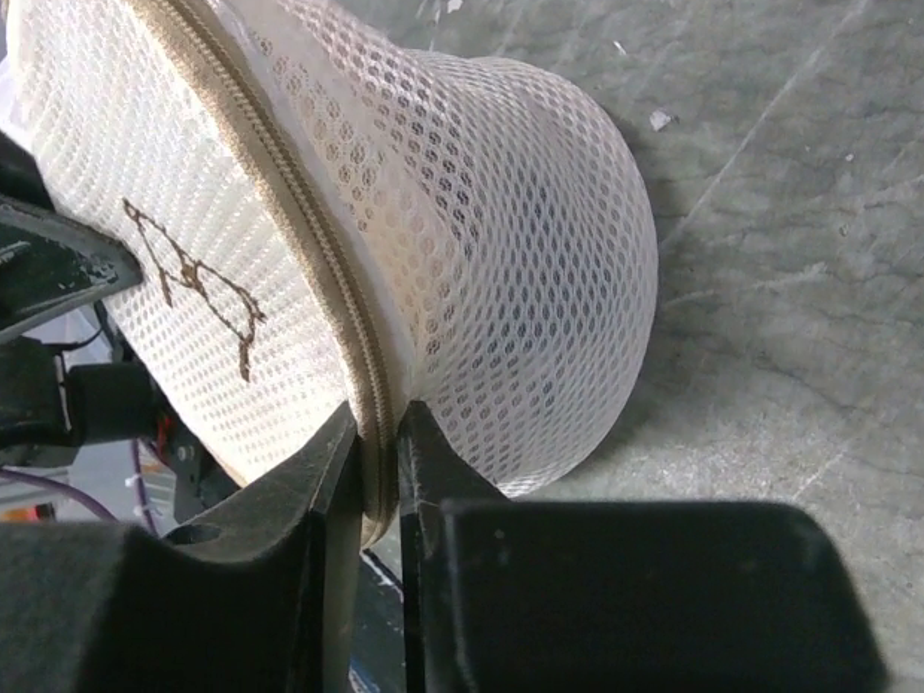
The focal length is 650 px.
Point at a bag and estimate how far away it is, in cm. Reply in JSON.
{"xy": [368, 197], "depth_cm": 12.7}
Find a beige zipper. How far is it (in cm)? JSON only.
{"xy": [206, 55], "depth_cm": 10.6}
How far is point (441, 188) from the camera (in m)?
0.144
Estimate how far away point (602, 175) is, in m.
0.193
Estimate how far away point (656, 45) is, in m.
0.202
